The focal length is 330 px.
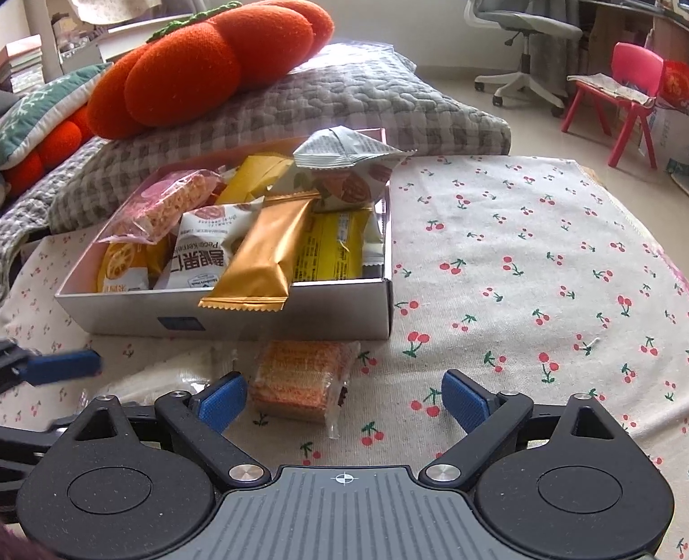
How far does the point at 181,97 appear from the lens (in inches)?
11.45

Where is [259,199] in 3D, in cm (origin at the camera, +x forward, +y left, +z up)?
(22.5, 5.9, 5.7)

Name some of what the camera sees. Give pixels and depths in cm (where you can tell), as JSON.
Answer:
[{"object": "grey box", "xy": [299, 311], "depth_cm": 16.8}, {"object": "orange wafer packet", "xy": [307, 379], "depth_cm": 15.0}, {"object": "grey checked pillow", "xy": [345, 104], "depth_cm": 32.5}, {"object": "gold packet", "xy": [264, 257], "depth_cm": 16.0}, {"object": "office chair", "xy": [520, 23]}]

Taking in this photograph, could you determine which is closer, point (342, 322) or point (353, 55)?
point (342, 322)

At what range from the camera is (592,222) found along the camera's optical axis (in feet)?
0.753

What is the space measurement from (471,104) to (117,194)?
161.0 cm

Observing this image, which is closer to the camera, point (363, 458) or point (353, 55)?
point (363, 458)

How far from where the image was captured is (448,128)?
32.1 cm

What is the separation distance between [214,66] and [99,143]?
18.53 inches

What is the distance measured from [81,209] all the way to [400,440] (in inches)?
18.40

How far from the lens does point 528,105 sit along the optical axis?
139.2 centimetres

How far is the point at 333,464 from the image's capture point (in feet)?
0.450

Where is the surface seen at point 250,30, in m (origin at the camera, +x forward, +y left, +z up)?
(0.287, 0.104, 0.279)

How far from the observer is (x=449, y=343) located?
0.173 metres

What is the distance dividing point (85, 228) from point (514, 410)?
508mm

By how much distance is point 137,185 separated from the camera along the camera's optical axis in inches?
13.58

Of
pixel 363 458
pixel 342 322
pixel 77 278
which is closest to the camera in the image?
pixel 363 458

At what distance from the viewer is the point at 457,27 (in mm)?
1564
